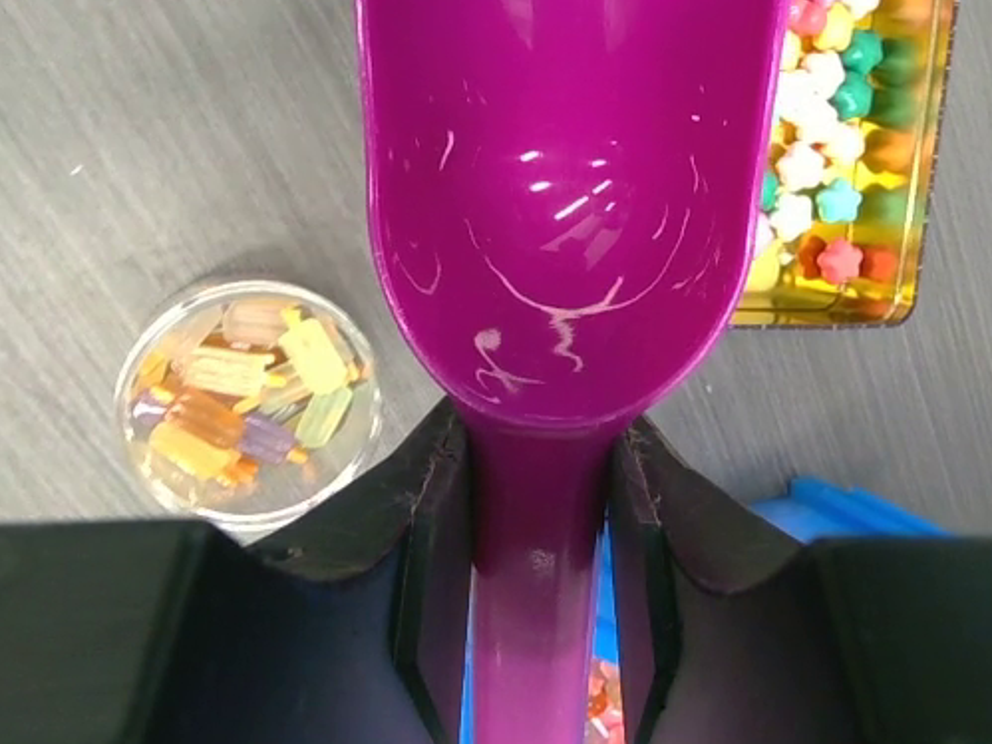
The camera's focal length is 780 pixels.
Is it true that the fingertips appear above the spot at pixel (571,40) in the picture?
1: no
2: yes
1

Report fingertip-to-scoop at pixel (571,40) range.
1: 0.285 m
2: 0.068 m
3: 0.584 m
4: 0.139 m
2

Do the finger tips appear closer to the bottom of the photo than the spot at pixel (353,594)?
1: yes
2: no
2

